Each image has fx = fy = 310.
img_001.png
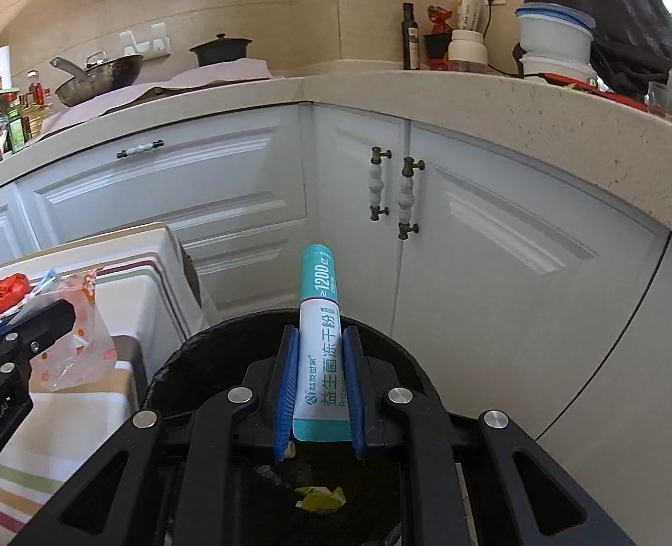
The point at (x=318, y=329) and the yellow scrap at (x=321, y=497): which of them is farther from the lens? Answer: yellow scrap at (x=321, y=497)
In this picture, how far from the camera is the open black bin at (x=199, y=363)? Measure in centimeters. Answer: 30.6
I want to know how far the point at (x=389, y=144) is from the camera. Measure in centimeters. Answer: 43.0
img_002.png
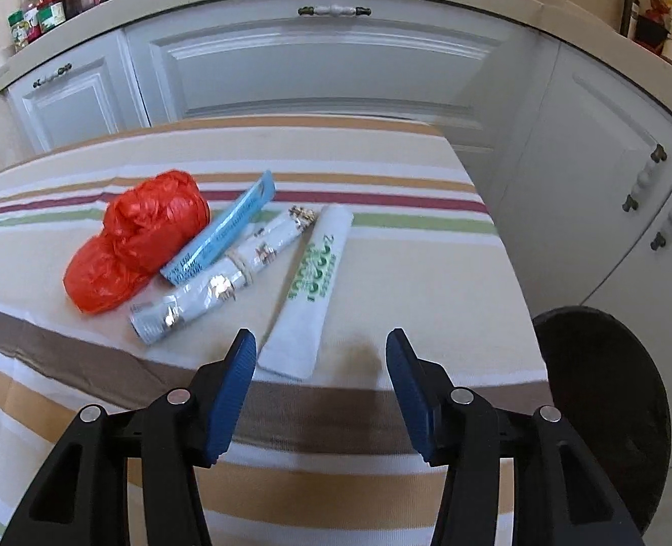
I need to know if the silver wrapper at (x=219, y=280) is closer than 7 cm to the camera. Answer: no
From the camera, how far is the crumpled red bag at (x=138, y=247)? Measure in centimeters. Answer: 12.9
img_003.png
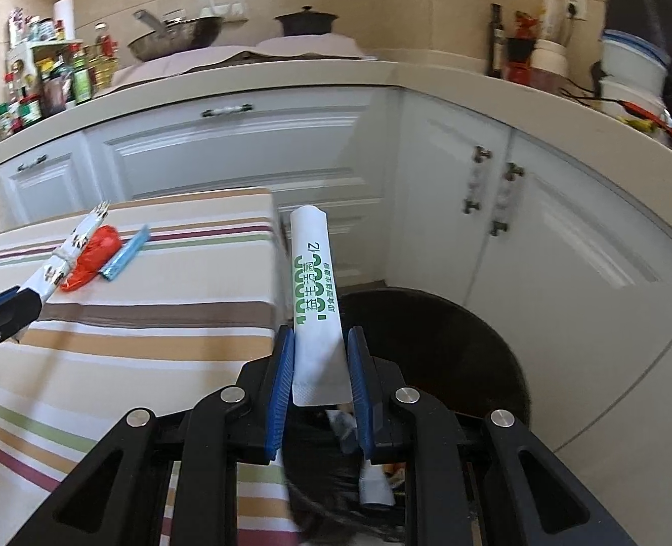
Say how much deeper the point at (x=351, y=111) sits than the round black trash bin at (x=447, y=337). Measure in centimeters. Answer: 31.9
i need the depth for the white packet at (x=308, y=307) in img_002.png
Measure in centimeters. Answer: 14.2
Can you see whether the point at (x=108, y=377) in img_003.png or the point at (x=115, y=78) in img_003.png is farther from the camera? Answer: point at (x=115, y=78) in img_003.png
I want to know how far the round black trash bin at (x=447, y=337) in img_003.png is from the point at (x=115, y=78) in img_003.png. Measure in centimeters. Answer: 100.5
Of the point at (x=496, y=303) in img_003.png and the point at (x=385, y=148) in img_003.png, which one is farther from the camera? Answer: point at (x=385, y=148) in img_003.png
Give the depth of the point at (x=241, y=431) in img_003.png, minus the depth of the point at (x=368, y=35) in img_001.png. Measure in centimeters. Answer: -59.8
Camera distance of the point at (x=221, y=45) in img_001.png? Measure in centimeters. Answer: 69.8
